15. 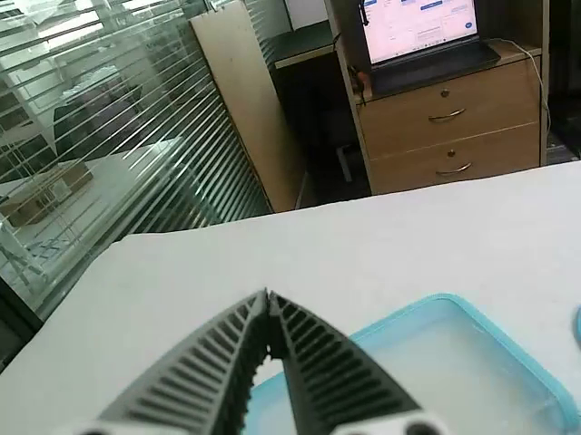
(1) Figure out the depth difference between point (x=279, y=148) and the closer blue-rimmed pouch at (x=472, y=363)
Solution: approximately 61.1 inches
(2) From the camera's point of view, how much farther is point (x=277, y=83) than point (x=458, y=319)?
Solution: approximately 66.1 inches
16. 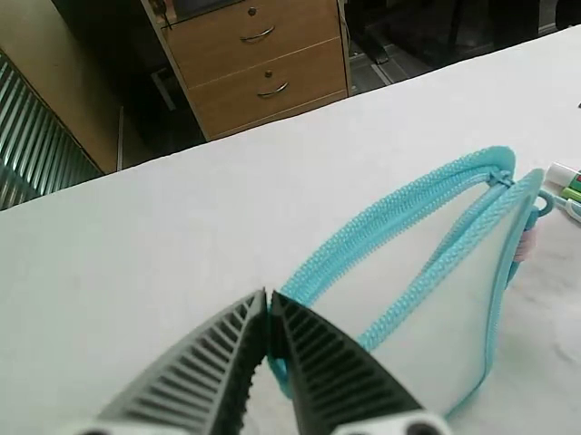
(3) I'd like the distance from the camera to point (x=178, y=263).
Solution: approximately 20.0 inches
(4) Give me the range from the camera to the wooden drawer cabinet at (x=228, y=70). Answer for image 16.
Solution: approximately 61.7 inches
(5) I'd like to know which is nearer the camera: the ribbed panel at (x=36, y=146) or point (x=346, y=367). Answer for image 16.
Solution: point (x=346, y=367)
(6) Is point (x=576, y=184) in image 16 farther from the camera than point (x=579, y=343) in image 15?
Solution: yep
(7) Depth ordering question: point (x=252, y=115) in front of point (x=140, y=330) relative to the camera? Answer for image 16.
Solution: nope
